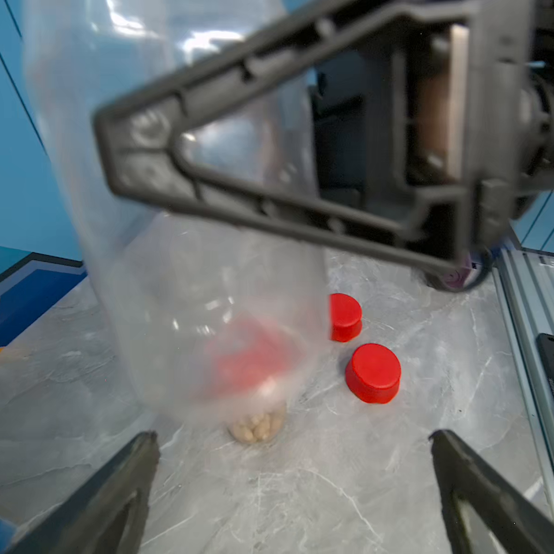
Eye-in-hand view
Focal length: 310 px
camera-to-red lid at pixel (373, 372) distance (millimeters): 395
the red lid at pixel (373, 372) physical width (millimeters): 68
